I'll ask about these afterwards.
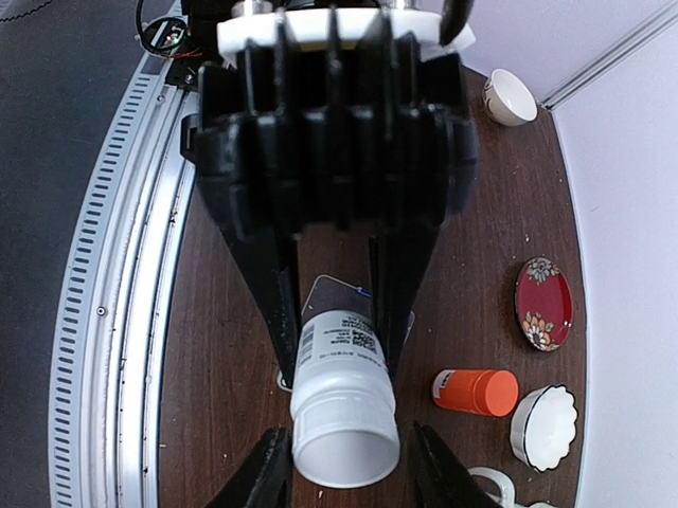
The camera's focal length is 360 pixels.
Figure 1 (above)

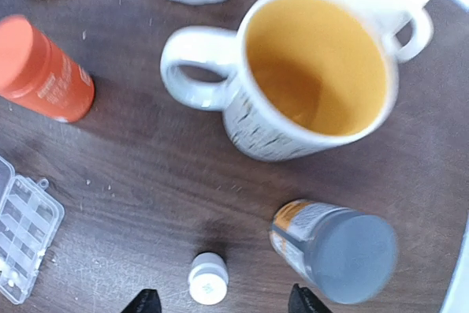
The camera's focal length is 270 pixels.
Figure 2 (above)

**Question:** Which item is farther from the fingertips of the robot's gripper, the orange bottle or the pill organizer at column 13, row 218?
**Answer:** the pill organizer

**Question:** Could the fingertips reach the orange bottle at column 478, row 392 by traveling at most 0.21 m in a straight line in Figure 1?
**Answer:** no

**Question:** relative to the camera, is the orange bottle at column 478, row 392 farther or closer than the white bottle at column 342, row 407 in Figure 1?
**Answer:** farther

